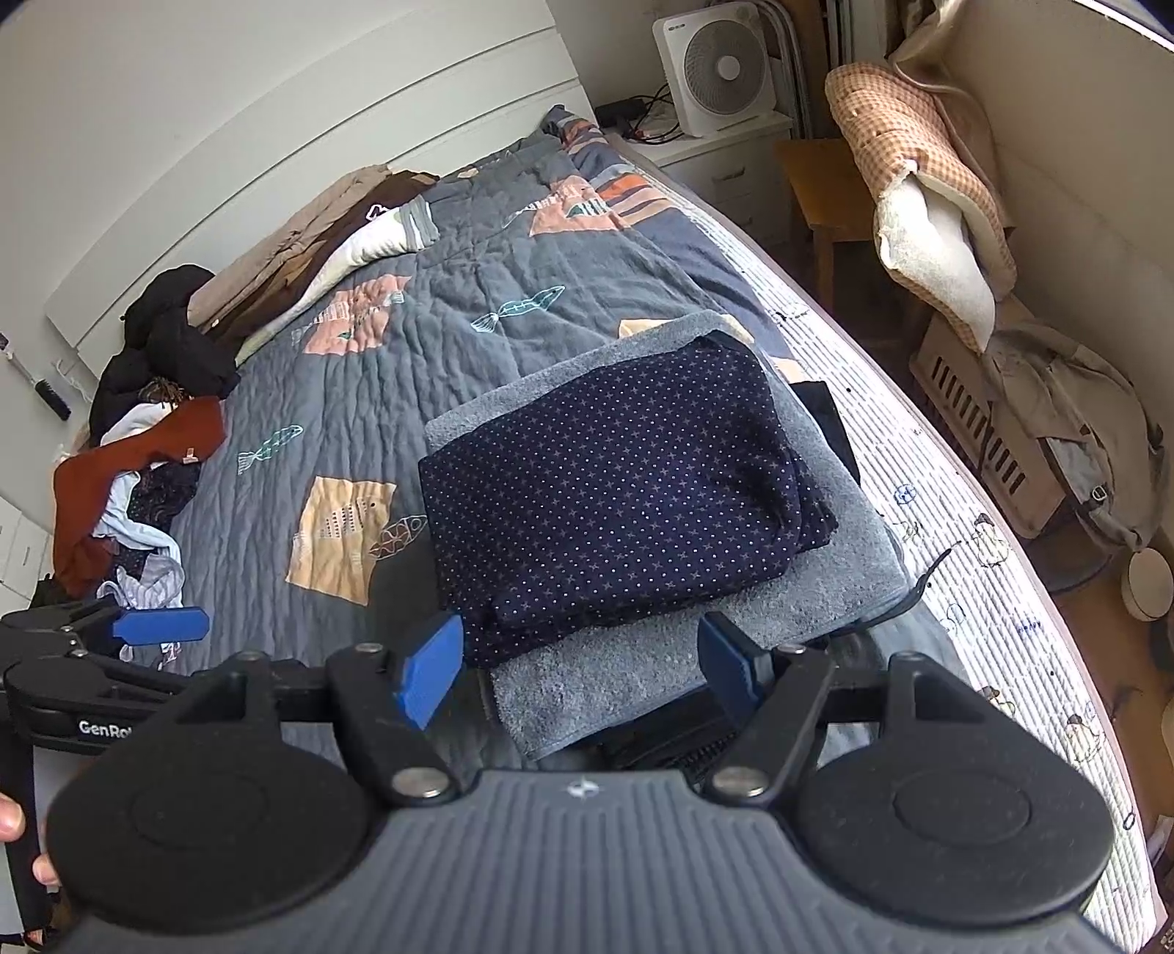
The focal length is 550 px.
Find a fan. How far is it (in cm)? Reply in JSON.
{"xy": [711, 51], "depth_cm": 97.1}
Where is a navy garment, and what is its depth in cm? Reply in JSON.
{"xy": [650, 485], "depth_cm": 39.9}
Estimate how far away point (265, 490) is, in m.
0.855
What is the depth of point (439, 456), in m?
0.482
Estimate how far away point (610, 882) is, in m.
0.043
